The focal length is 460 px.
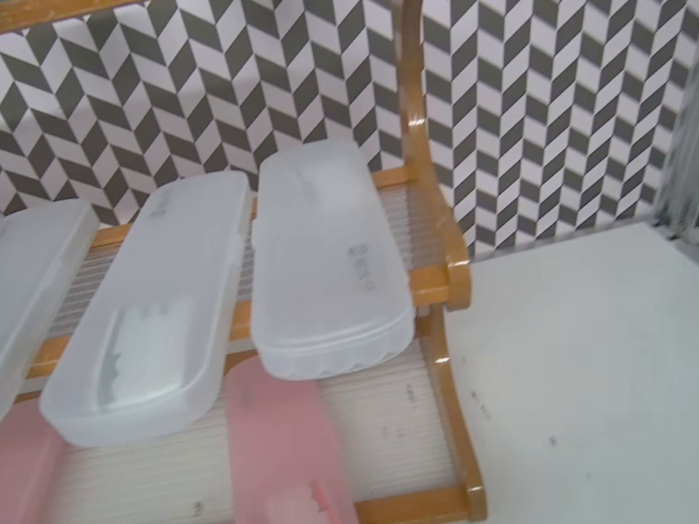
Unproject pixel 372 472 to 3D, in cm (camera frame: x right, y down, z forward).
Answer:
(1.6, 13.9, 30.8)

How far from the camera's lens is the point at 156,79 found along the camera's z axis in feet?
1.351

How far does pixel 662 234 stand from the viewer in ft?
1.802

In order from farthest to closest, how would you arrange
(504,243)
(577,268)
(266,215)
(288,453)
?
(504,243) > (577,268) > (288,453) > (266,215)

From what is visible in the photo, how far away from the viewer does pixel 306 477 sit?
29.4cm

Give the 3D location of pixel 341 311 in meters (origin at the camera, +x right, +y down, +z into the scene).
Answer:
(-0.004, 0.020, 0.193)

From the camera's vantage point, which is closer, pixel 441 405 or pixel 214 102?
pixel 441 405

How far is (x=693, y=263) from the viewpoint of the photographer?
470mm

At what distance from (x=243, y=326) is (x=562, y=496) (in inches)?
9.17

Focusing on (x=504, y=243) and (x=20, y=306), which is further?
(x=504, y=243)

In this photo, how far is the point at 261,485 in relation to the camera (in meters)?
0.295

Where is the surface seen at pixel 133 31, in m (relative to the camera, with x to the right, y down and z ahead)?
(-0.178, -0.172, 0.393)

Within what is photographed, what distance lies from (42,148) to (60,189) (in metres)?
0.036

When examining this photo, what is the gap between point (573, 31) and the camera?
46.4cm

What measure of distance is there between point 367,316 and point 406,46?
16.2 centimetres

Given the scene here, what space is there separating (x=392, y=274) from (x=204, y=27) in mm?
299

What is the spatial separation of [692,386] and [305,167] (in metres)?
0.321

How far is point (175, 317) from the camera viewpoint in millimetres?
205

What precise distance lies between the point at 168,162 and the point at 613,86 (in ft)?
1.432

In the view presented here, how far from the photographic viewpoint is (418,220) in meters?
0.274

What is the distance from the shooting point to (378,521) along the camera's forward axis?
0.267m

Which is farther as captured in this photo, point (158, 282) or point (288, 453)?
point (288, 453)

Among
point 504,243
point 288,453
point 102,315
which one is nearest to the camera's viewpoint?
point 102,315
